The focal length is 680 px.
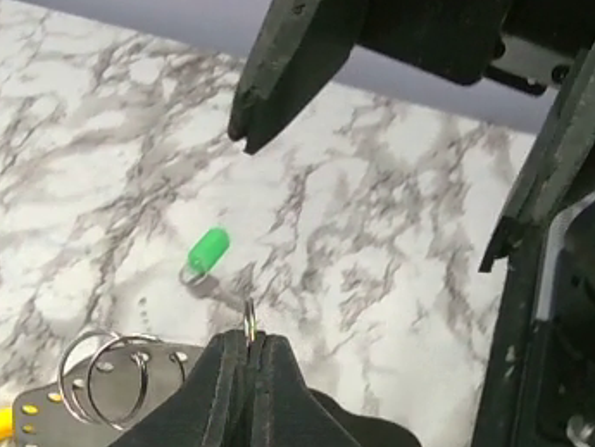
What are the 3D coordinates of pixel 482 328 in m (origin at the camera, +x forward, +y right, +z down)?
(0.548, 0.150, 0.086)

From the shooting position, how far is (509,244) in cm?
13.0

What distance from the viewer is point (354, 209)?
0.637m

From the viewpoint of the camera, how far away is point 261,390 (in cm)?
10.4

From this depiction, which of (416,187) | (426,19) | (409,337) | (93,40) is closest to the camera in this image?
(426,19)

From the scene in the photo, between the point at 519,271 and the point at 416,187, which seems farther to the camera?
the point at 416,187

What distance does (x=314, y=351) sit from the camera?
519mm

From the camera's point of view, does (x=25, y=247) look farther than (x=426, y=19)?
Yes

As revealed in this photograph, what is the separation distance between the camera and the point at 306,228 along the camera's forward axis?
0.615 metres

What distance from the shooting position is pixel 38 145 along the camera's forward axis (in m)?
0.668

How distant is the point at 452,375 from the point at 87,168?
38.8 cm

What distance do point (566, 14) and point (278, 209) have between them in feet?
1.499

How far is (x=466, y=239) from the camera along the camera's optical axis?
24.50 inches

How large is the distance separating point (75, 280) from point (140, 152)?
171 mm

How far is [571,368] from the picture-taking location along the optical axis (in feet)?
1.680

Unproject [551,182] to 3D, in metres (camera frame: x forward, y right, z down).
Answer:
(0.127, 0.047, -0.008)

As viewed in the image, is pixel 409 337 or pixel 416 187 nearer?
pixel 409 337

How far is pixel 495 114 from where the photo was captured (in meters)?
0.767

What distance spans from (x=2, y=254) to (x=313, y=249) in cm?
26.5

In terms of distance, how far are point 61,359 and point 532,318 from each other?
37.7 cm

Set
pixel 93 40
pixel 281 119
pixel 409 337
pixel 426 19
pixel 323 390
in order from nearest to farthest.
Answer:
pixel 281 119
pixel 426 19
pixel 323 390
pixel 409 337
pixel 93 40

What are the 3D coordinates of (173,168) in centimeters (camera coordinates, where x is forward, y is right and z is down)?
(66.0, -12.1, -5.3)

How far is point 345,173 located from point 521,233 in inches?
21.58
